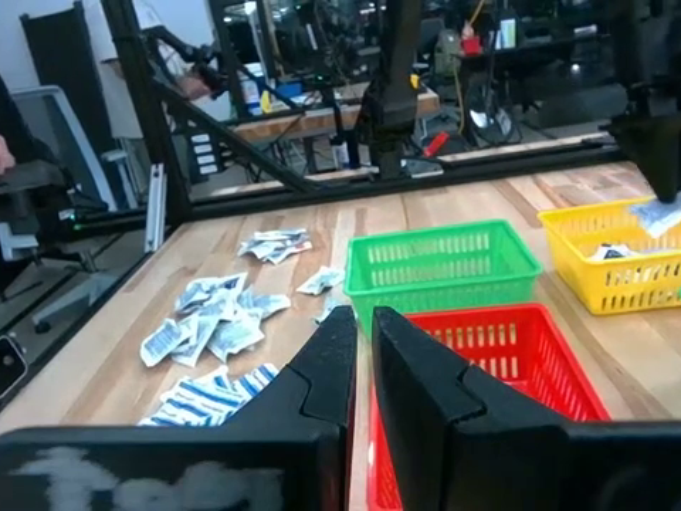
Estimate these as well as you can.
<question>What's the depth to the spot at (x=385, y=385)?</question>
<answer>3.6 inches</answer>
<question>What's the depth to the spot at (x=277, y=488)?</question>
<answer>1.3 inches</answer>
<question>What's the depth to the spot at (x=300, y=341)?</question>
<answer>16.3 inches</answer>
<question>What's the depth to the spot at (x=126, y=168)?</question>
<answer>81.3 inches</answer>
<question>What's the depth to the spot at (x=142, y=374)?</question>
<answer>15.8 inches</answer>
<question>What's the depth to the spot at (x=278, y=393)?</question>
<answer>2.6 inches</answer>
